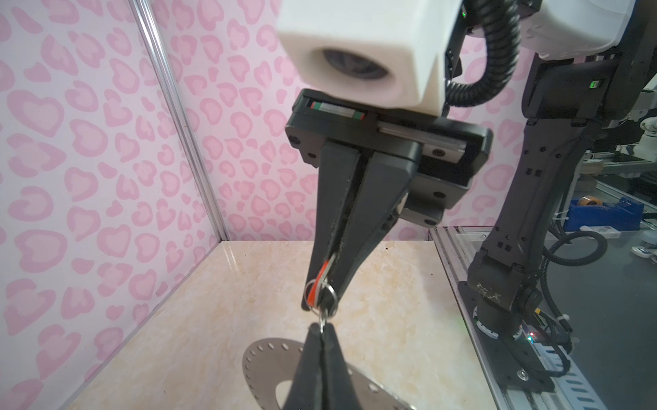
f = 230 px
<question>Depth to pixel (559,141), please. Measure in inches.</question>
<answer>11.2 in</answer>
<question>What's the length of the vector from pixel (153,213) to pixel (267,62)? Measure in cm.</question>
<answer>49.3 cm</answer>
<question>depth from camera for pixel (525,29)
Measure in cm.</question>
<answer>17.9 cm</answer>
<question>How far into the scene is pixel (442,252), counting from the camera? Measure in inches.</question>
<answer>24.0 in</answer>
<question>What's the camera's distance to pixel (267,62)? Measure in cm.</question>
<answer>61.9 cm</answer>
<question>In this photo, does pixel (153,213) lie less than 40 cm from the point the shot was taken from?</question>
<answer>no</answer>
